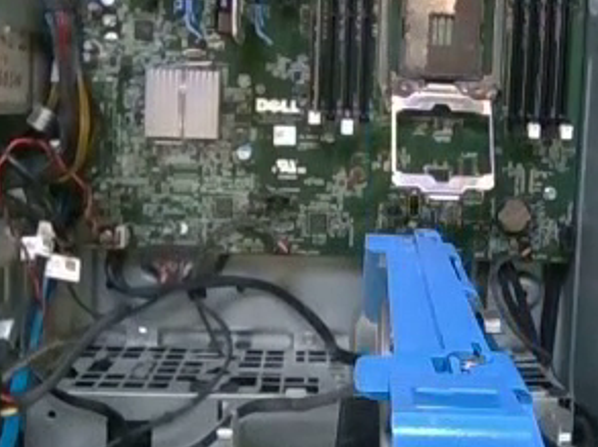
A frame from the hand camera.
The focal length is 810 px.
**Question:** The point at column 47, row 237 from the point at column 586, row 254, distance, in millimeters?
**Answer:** Roughly 323mm.

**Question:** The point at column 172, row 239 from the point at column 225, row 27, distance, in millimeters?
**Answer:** Roughly 152mm.

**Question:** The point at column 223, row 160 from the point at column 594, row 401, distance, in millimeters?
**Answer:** Roughly 270mm.

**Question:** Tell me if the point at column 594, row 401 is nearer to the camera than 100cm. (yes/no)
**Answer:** Yes.

